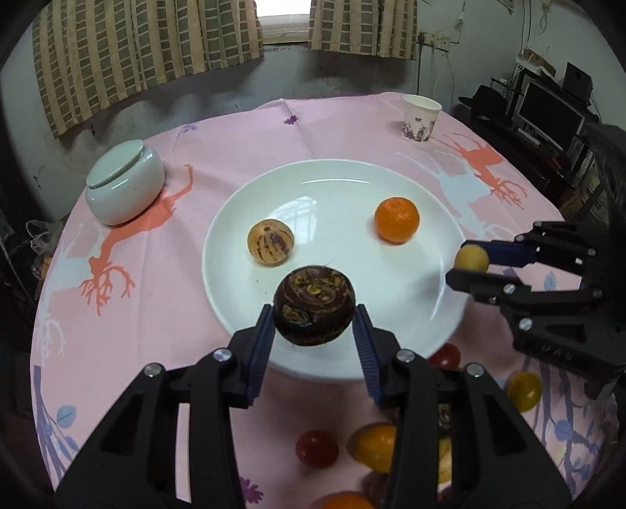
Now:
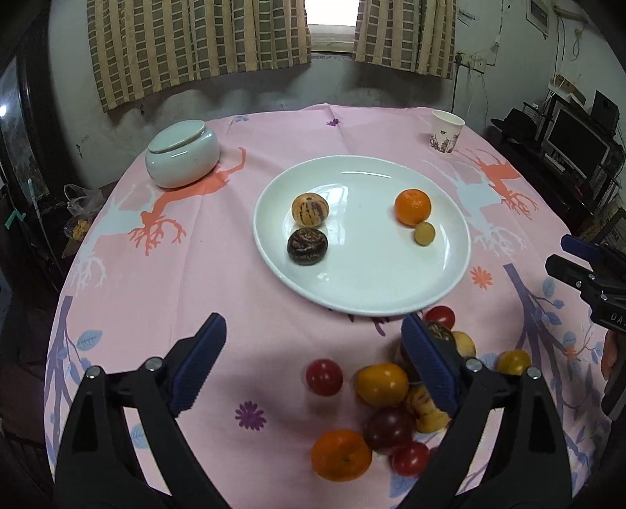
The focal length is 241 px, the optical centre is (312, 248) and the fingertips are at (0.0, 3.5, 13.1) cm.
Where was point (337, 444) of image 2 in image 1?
out of view
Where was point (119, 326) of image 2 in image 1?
[89, 400]
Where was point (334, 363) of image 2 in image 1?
[325, 433]
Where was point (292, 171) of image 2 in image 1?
[246, 190]
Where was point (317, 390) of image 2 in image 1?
[311, 464]
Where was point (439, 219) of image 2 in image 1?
[428, 229]
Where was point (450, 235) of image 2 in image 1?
[443, 248]
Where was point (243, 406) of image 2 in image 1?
[236, 481]
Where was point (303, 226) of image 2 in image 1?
[265, 264]
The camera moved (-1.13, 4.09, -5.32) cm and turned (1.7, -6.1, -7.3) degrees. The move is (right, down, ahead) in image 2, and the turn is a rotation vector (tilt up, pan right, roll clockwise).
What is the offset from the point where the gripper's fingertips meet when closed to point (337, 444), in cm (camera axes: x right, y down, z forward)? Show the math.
Same point in image 1: out of view, so can't triangulate
Estimated depth ≈ 12.6 cm
Right of the camera ≈ 1.7 cm
Down from the camera ≈ 13.7 cm
Offset = (right, down, depth) − fingertips = (1.7, 13.7, 12.6) − (0.0, 3.5, 13.1) = (1.7, 10.2, -0.5) cm
Is that point where the fingertips would close? no
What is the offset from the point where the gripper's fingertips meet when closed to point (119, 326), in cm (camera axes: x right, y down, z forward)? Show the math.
Same point in image 1: (89, 400)
Lens distortion: too large to triangulate
Estimated depth ≈ 19.3 cm
Right of the camera ≈ -21.6 cm
Down from the camera ≈ 8.7 cm
Offset = (right, down, depth) − fingertips = (-21.6, 8.7, 19.3) − (0.0, 3.5, 13.1) = (-21.6, 5.2, 6.2) cm
Is that point where the fingertips would close? no
